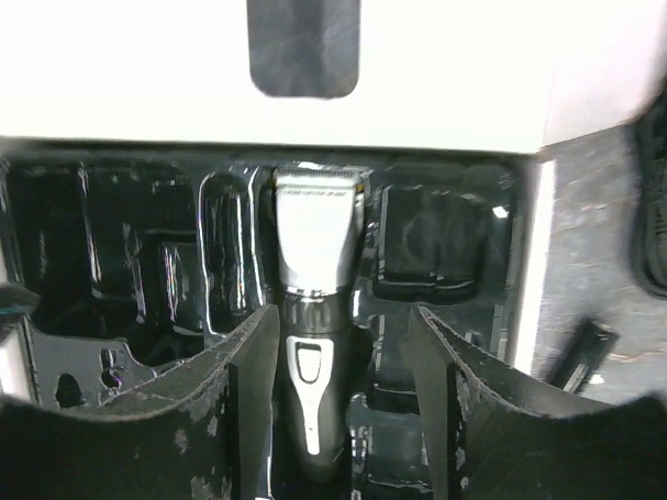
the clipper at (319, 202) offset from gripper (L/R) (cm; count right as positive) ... -1.2
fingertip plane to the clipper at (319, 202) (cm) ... 6.6
